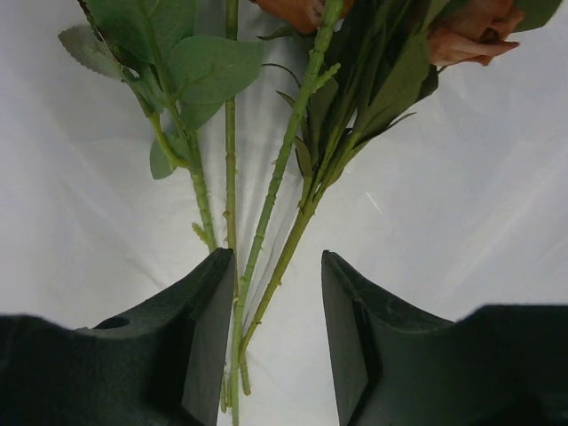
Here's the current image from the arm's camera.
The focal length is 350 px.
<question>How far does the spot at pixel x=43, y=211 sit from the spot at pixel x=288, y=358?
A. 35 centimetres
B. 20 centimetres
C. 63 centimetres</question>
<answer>B</answer>
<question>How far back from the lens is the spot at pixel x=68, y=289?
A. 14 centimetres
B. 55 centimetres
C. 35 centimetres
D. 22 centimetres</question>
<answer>D</answer>
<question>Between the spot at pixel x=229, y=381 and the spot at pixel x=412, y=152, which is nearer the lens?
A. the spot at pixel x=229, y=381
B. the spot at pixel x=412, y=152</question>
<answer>B</answer>
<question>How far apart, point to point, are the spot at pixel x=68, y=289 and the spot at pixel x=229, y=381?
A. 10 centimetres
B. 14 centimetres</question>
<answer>B</answer>
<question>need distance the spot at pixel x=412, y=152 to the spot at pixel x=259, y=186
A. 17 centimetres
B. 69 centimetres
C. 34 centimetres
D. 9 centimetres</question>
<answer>D</answer>
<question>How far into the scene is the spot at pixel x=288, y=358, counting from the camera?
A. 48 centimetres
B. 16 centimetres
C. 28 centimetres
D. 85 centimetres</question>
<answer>C</answer>
